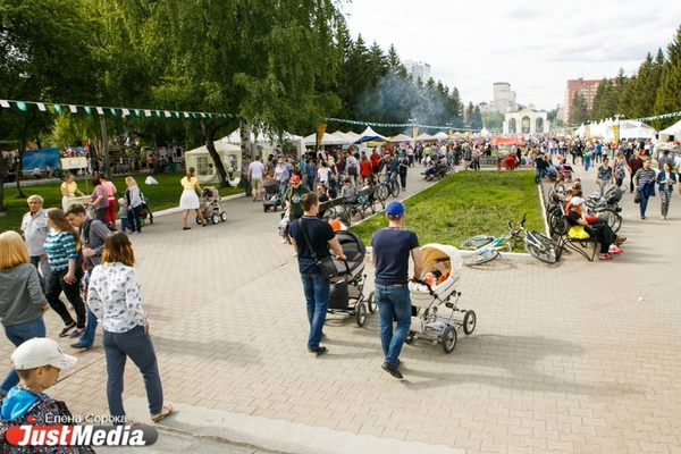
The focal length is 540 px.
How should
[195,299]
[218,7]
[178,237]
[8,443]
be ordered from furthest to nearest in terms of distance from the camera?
[218,7] → [178,237] → [195,299] → [8,443]

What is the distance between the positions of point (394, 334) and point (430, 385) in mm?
637

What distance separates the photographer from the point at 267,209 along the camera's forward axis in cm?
1878

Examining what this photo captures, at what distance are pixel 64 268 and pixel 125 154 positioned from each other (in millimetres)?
46202

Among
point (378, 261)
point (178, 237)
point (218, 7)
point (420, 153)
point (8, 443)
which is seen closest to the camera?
point (8, 443)

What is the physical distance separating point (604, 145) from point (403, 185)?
25.6 meters

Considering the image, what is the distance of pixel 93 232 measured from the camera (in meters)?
6.68

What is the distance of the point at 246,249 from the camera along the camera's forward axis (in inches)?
506

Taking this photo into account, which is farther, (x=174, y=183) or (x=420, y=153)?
(x=420, y=153)

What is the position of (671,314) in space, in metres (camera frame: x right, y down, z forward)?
(4.66, 1.24, 7.57)

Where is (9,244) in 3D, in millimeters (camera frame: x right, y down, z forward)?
(-3104, 165, 5047)

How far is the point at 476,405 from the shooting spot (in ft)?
16.9

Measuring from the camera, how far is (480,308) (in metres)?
8.12

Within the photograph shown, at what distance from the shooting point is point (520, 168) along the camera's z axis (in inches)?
1459

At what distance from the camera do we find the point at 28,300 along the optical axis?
17.0 feet

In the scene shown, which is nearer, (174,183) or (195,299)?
(195,299)

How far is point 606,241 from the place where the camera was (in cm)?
1076

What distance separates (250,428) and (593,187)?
2255cm

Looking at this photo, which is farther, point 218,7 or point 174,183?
point 174,183

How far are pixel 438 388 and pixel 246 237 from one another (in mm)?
9589

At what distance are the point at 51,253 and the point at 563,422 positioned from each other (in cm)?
604

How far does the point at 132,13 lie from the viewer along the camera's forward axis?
2269cm

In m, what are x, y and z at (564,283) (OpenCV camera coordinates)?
(3.89, 0.97, 9.33)
